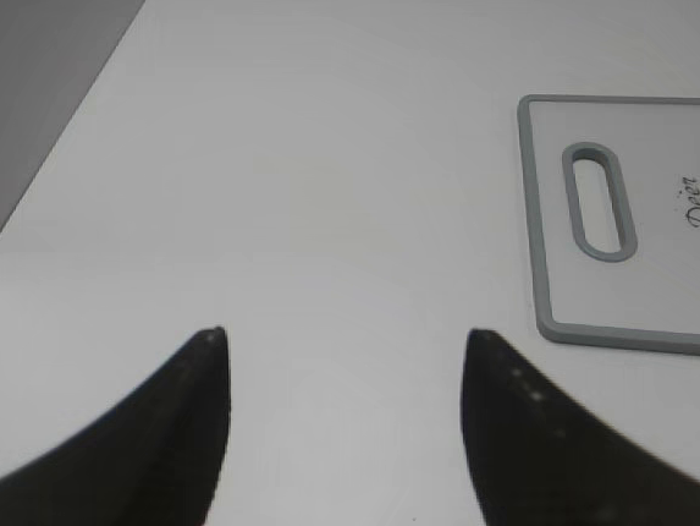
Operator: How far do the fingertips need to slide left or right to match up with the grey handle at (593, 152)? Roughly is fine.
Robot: right 19cm
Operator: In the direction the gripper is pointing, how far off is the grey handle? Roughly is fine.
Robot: 35cm
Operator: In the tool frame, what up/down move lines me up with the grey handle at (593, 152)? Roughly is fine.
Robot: down 4cm
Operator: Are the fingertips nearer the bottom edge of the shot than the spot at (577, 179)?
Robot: yes
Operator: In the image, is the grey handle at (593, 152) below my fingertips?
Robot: no
